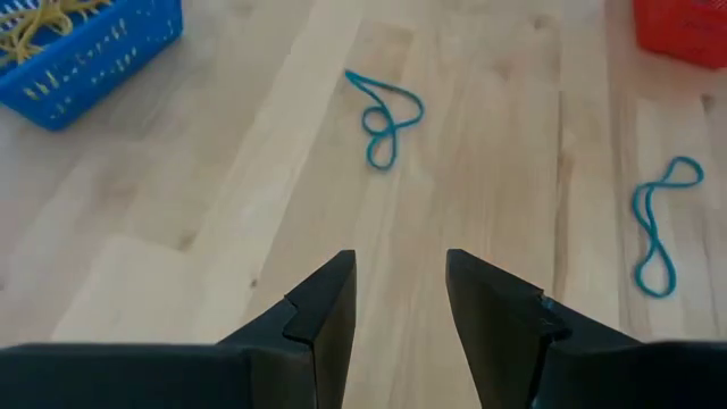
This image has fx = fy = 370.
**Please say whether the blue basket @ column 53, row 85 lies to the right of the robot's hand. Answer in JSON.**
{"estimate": false}

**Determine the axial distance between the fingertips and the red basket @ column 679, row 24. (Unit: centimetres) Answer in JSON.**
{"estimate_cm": 27.1}

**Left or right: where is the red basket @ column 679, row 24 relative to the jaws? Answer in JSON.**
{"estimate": "right"}

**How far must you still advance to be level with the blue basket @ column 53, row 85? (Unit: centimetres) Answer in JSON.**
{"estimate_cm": 13.5}

